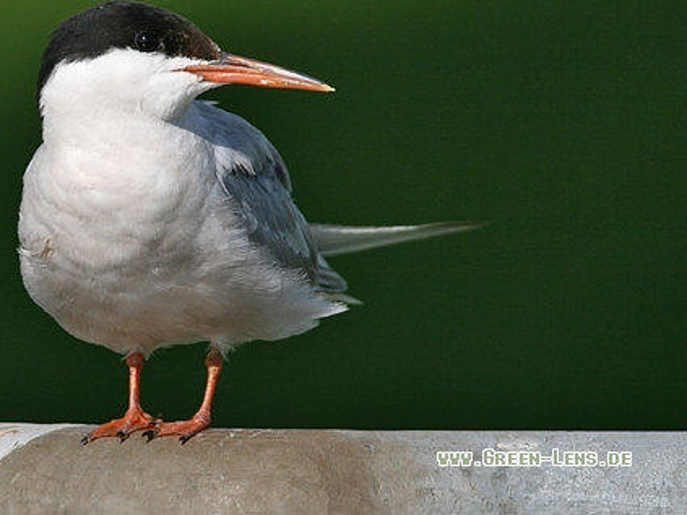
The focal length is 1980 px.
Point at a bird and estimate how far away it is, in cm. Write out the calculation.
Pixel: (171, 205)
Edges: (86, 10), (210, 423)
Size in pixels = sqrt((210 - 86)**2 + (423 - 10)**2) = 431 px
True size ~ 11.8 cm
Distance = focal length * true size / size in pixels = 1980 * 11.8 / 431 = 54.2 cm
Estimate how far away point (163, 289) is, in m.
0.54
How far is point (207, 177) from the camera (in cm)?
54.8
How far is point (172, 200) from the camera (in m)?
0.54
